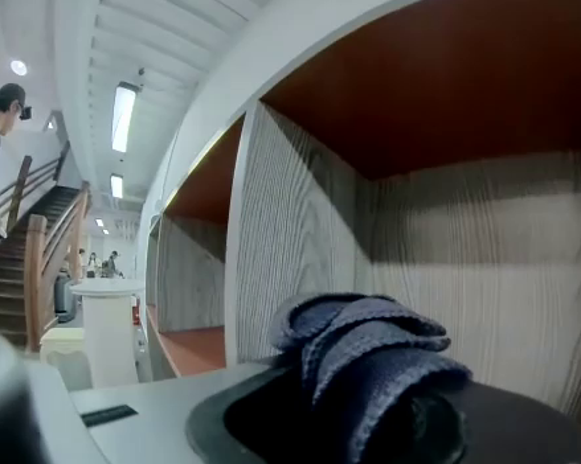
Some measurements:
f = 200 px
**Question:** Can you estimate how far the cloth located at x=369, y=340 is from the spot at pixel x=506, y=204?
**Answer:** Straight line: 151mm.

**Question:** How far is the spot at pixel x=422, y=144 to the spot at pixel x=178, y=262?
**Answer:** Close to 387mm.

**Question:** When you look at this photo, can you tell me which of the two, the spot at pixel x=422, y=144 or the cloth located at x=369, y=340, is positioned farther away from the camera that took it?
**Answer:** The more distant is the spot at pixel x=422, y=144.

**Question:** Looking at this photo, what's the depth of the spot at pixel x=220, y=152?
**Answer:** About 164mm.

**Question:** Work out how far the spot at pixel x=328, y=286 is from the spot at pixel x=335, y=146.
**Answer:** Around 104mm.

